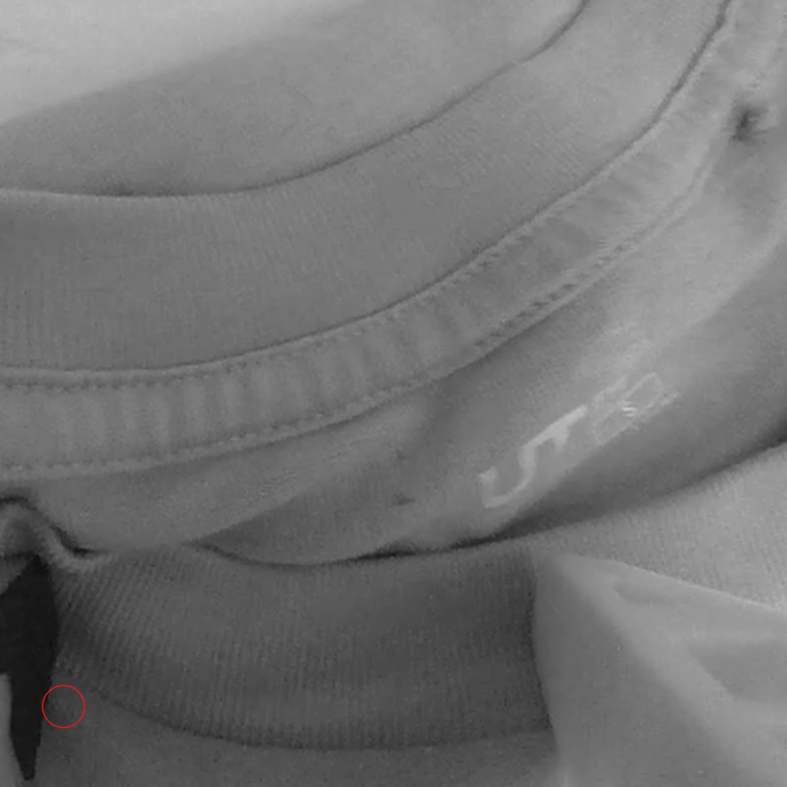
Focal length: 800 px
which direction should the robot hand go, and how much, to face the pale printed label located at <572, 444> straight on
To face the pale printed label located at <572, 444> head-on, the hand should translate 3.6 cm to the right and 1.2 cm up.
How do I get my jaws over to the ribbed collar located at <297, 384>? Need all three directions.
To land the fingertips on the ribbed collar located at <297, 384>, translate the gripper 0.0 cm to the right, 2.6 cm up and 0.6 cm forward.
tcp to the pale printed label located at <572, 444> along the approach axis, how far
The gripper's remaining advance to be level with the pale printed label located at <572, 444> is 1.4 cm.
